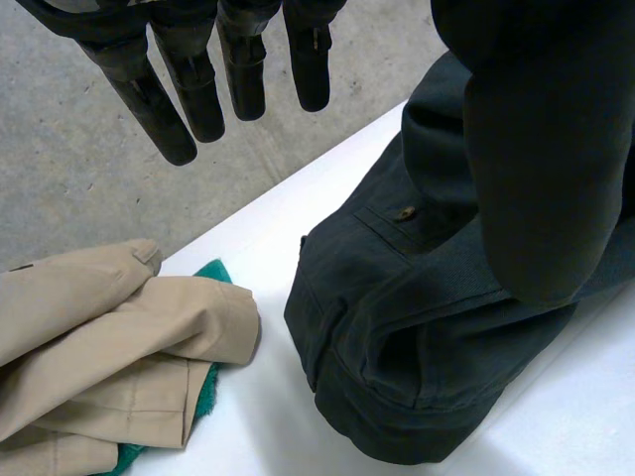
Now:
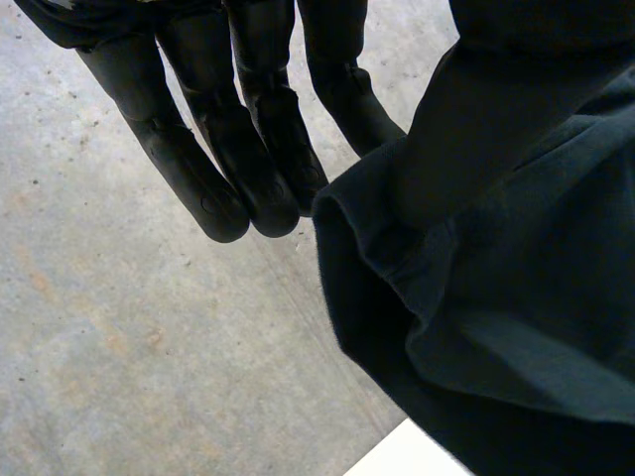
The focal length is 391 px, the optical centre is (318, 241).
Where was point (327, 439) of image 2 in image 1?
[210, 178]
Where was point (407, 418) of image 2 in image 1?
[305, 167]
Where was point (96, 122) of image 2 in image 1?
out of view
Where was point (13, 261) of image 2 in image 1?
out of view
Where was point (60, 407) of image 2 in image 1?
out of view
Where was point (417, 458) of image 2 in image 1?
[309, 189]
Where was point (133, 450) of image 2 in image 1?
out of view
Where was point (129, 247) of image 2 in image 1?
out of view
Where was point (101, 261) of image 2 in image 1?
out of view
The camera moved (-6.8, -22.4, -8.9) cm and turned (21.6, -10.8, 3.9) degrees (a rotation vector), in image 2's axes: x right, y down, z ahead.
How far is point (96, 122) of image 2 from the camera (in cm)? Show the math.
Same point in image 1: out of view, so can't triangulate
Depth by eye ≈ 68.6 cm
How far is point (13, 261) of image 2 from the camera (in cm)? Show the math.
Same point in image 1: out of view, so can't triangulate
Depth by eye ≈ 62.4 cm
